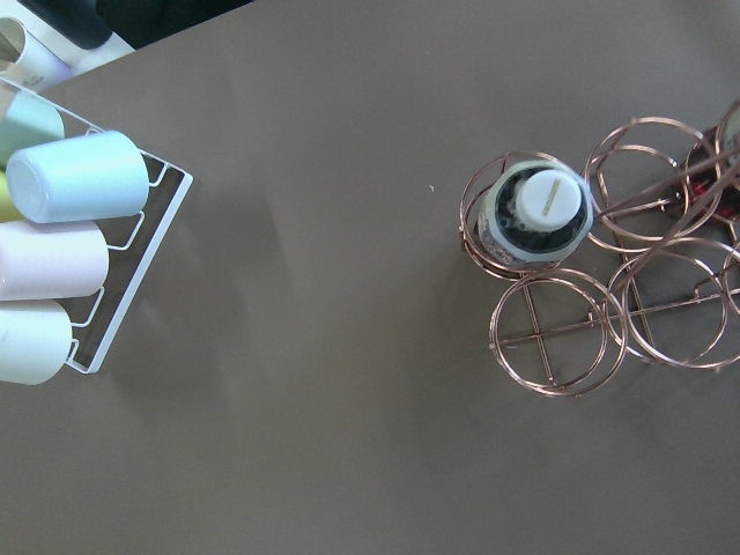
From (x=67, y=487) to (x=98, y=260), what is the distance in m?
0.275

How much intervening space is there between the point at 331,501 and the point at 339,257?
0.237 m

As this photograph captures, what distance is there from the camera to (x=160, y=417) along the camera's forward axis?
0.565 m

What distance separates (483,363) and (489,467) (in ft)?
0.306

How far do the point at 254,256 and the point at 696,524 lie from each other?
471 mm

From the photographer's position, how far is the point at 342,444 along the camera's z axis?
0.519m

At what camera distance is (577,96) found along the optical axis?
514 mm

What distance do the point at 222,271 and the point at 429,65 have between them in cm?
30.3

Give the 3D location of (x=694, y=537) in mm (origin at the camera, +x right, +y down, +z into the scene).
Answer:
(270, 214, 445)

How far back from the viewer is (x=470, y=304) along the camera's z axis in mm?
510

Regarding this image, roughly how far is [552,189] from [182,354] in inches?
16.37

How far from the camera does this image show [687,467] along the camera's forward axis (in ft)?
1.488

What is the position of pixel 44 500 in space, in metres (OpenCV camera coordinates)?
(-0.355, 0.239, 0.582)

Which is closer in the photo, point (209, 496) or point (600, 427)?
point (600, 427)

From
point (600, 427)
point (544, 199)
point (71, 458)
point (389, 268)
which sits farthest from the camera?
point (71, 458)

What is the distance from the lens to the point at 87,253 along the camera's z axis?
46.9 centimetres

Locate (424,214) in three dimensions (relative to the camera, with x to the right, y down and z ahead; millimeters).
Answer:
(54, -65, 531)

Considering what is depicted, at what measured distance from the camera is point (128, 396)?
0.576 meters

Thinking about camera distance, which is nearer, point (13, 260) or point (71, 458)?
point (13, 260)

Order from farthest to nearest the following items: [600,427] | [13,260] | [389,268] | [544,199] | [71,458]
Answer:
[71,458] > [389,268] > [600,427] > [13,260] > [544,199]

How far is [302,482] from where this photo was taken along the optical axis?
523 millimetres

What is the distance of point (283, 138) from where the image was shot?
0.576 m

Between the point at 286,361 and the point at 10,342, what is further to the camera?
the point at 286,361
